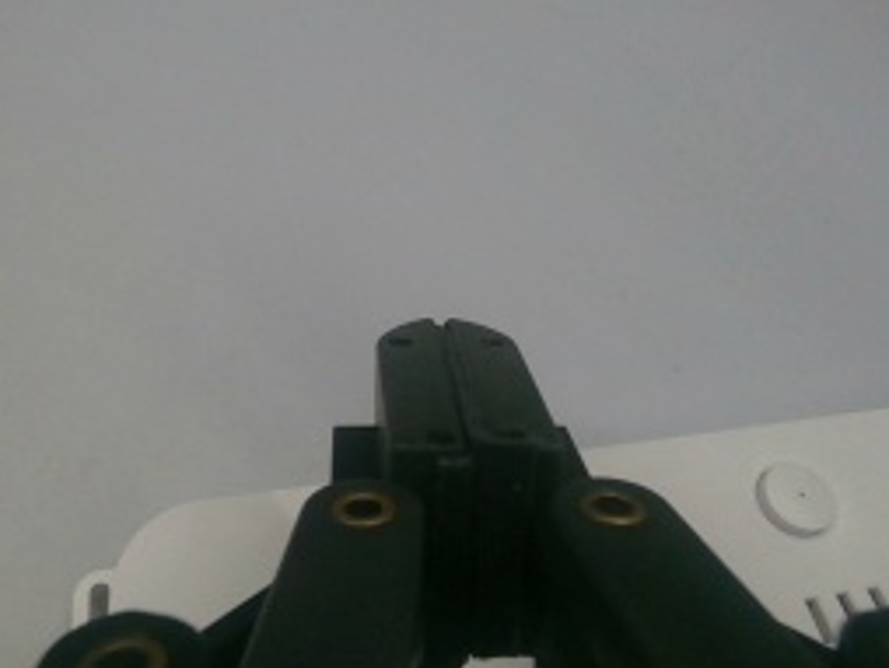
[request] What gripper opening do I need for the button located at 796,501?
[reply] Looks like 15 millimetres.
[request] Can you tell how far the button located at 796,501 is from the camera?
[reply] The depth is 145 millimetres.
